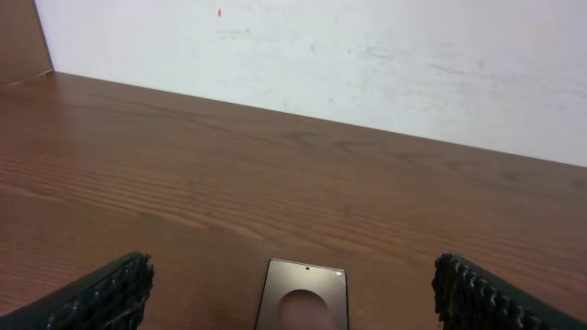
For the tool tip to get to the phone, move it 0.009 metres to the right, 0.154 metres down and 0.112 metres forward.
